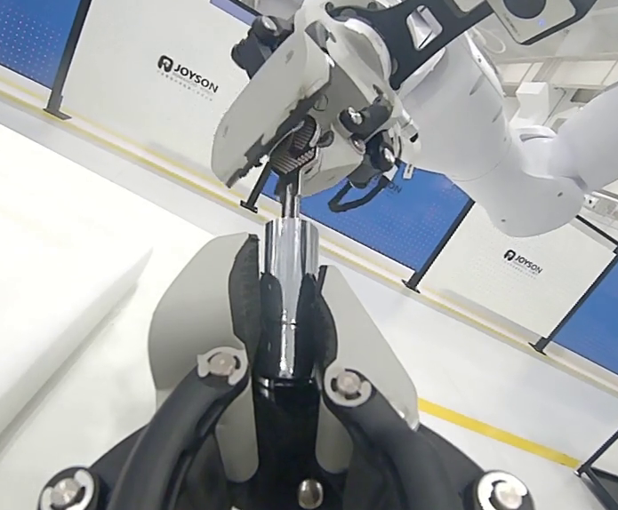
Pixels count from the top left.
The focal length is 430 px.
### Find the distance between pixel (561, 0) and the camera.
It's 0.169 m away.

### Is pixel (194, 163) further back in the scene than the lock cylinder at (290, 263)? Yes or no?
yes

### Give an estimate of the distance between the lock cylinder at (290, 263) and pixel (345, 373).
It comes to 0.045 m.

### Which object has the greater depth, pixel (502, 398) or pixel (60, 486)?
Looks like pixel (502, 398).

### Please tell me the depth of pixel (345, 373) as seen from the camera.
Its depth is about 0.092 m.

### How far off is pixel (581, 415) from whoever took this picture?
It's about 2.918 m away.

